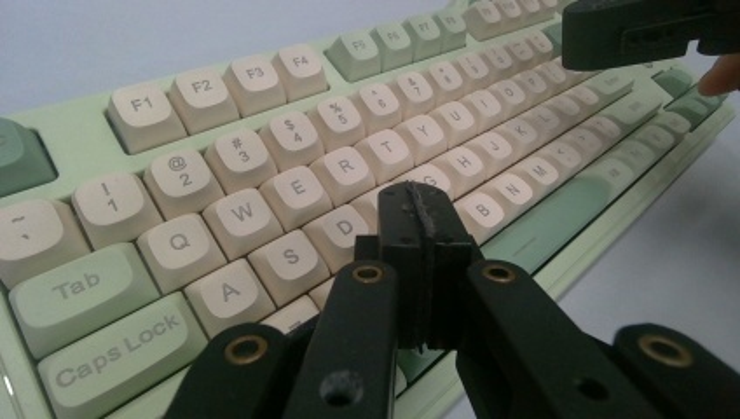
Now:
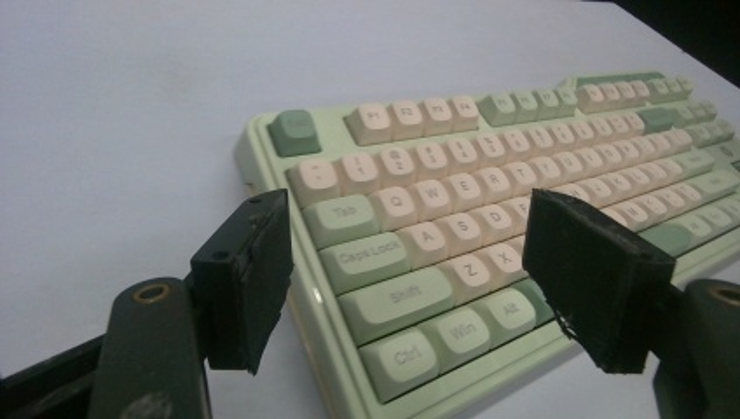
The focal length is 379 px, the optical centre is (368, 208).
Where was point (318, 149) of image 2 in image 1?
[52, 175]
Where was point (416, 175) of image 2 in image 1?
[221, 186]
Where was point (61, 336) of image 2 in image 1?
out of view
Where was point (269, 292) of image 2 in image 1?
on the gripper
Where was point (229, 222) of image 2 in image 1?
out of view
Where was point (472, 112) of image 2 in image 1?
[312, 68]
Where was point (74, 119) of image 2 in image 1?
out of view
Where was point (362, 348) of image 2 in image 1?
out of view
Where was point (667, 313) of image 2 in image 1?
on the gripper
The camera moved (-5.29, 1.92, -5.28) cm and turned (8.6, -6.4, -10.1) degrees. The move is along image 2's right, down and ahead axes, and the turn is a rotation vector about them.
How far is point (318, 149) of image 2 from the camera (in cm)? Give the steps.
Match in image 1: (52, 175)
Lens distortion: small
Without the rotation = (52, 175) rotated by (-8.6, 6.4, 10.1) degrees = (125, 186)
Disparity in x = 125 - 318 = -193 px
Pixels from centre = 125 - 368 = -243 px
Depth = (focal length × move right - pixels from centre × move ahead) / disparity = (379 × (-5.29) - (-243) × (-5.28)) / (-193) = (-2004.91 - 1283.04) / (-193) = -3287.95 / (-193) = 17.0 cm
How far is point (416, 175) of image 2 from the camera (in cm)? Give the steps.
Match in image 1: (221, 186)
Lens distortion: small
Without the rotation = (221, 186) rotated by (-8.6, 6.4, 10.1) degrees = (269, 222)
Disparity in x = 269 - 416 = -147 px
Pixels from centre = 269 - 368 = -99 px
Depth = (focal length × move right - pixels from centre × move ahead) / disparity = (379 × (-5.29) - (-99) × (-5.28)) / (-147) = (-2004.91 - 522.72) / (-147) = -2527.63 / (-147) = 17.2 cm
